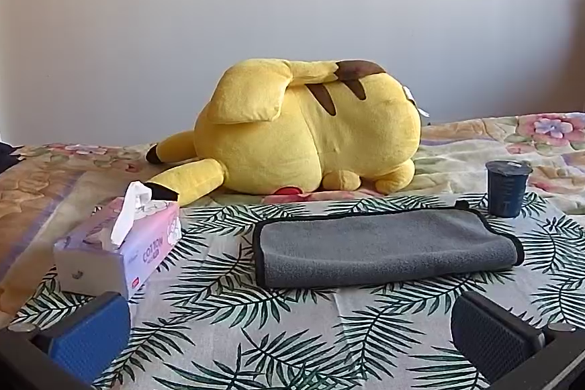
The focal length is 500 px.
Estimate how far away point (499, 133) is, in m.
1.06
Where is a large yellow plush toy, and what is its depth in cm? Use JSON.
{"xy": [302, 125], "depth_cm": 78.6}
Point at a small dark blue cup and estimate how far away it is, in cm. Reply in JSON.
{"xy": [508, 177], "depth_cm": 61.5}
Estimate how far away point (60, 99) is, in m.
1.73
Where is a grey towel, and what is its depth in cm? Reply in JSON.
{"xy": [418, 244], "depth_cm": 54.8}
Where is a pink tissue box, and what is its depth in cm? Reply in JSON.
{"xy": [89, 268], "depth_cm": 45.5}
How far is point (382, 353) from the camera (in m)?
0.38
